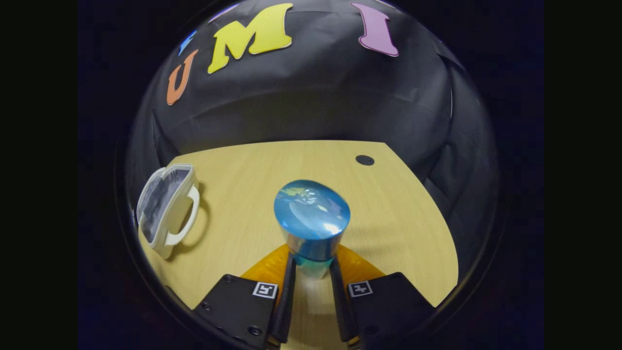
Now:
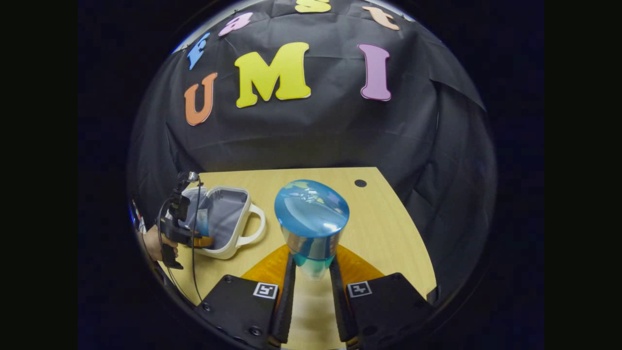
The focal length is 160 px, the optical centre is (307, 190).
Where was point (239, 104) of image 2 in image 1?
[210, 69]
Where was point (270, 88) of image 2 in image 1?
[243, 45]
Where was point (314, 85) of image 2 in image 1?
[296, 35]
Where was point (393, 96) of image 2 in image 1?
[401, 54]
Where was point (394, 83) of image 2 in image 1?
[400, 42]
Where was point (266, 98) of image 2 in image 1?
[238, 56]
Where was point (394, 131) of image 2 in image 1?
[406, 95]
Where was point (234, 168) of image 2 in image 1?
[205, 146]
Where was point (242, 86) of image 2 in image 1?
[216, 51]
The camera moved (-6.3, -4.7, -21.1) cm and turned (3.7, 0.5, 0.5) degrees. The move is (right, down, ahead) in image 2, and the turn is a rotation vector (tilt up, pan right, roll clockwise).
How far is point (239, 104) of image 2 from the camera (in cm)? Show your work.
In image 1: (210, 69)
Lens distortion: too large to triangulate
Depth ≈ 57.3 cm
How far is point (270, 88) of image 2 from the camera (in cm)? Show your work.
In image 1: (243, 45)
Lens distortion: too large to triangulate
Depth ≈ 52.9 cm
